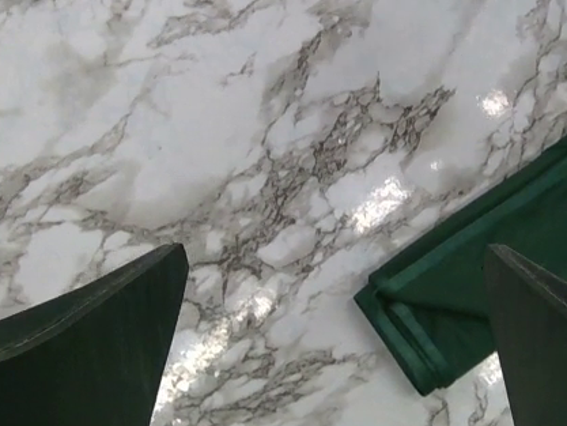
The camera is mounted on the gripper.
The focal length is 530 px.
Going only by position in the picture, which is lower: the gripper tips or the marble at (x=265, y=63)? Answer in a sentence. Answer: The gripper tips are lower in the picture.
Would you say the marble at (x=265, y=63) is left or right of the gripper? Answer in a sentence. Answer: Relative to the end effector, the marble at (x=265, y=63) falls on the left.
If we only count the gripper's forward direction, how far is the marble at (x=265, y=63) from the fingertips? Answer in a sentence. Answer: The marble at (x=265, y=63) lies ahead of the gripper tips, along the gripper axis, by 23.4 cm.
